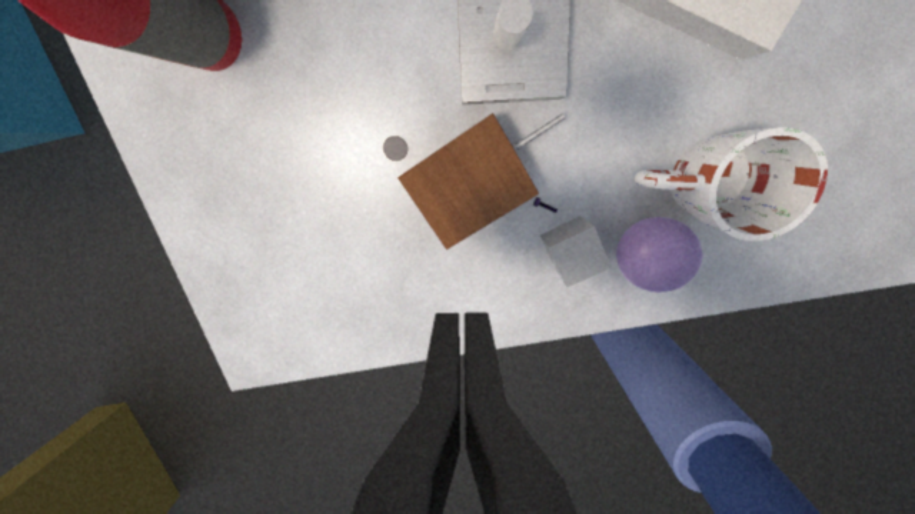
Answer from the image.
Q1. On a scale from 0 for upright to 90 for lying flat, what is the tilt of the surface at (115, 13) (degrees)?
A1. roughly 24 deg

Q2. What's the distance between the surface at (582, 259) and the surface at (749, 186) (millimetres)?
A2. roughly 141 millimetres

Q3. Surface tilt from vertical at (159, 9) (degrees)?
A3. roughly 0 deg

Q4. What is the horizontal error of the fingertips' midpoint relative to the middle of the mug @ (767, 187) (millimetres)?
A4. roughly 190 millimetres

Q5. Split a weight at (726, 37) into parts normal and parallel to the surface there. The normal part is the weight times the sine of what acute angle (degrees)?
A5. roughly 1 deg

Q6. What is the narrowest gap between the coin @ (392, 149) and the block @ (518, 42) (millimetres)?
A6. roughly 51 millimetres

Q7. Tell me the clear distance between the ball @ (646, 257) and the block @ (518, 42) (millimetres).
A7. roughly 106 millimetres

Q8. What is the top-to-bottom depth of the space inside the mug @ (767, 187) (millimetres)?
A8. roughly 54 millimetres

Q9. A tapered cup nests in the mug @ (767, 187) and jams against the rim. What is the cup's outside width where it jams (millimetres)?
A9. roughly 62 millimetres

